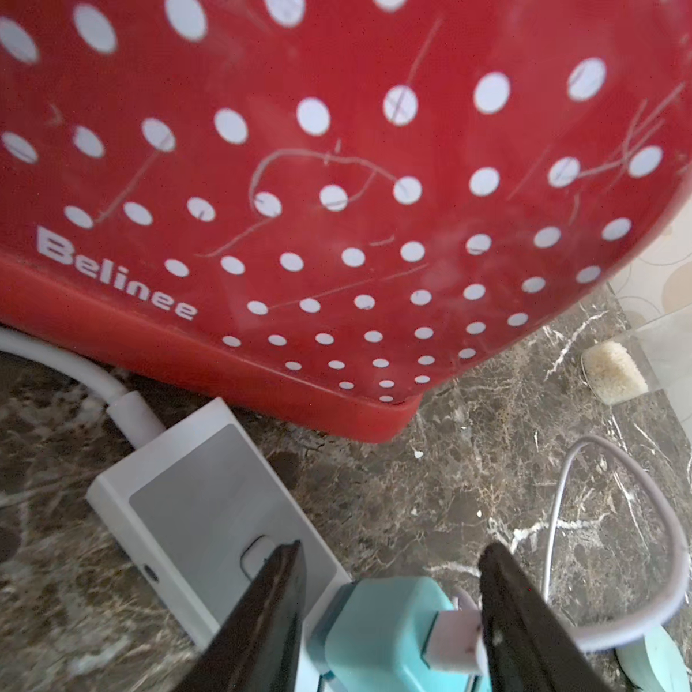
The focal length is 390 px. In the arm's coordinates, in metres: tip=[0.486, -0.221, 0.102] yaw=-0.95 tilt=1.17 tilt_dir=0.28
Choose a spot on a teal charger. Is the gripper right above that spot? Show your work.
Teal charger: at (386, 630)
Spot straight below the gripper: (256, 585)
Error right in the image ~ 0.015 m
Error up in the image ~ -0.013 m
Image right, in the arm's axes = (cos(yaw), sin(yaw)) = (cos(-0.95), sin(-0.95)) = (0.582, -0.813)
Image up, in the arm's axes = (-sin(yaw), cos(yaw)) = (0.813, 0.582)
Move = error right * image right + error up * image up = 0.015 * (0.582, -0.813) + (-0.013) * (0.813, 0.582) = (-0.002, -0.020) m
New position = tip + move = (0.486, -0.221) + (-0.002, -0.020) = (0.484, -0.241) m
Length of the move = sqrt((-0.002)**2 + (-0.020)**2) = 0.02010 m
Lined up (within 0.02 m)? 0.02010 >= 0.02, so no
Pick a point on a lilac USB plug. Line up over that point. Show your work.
Lilac USB plug: at (458, 638)
Spot straight below the gripper: (256, 585)
Error right in the image ~ 0.028 m
Error up in the image ~ -0.015 m
Image right, in the arm's axes = (cos(yaw), sin(yaw)) = (cos(-0.95), sin(-0.95)) = (0.582, -0.813)
Image up, in the arm's axes = (-sin(yaw), cos(yaw)) = (0.813, 0.582)
Move = error right * image right + error up * image up = 0.028 * (0.582, -0.813) + (-0.015) * (0.813, 0.582) = (0.004, -0.031) m
New position = tip + move = (0.486, -0.221) + (0.004, -0.031) = (0.490, -0.252) m
Length of the move = sqrt(0.004**2 + (-0.031)**2) = 0.031 m
Lined up already (within 0.02 m)? 0.031 >= 0.02, so no
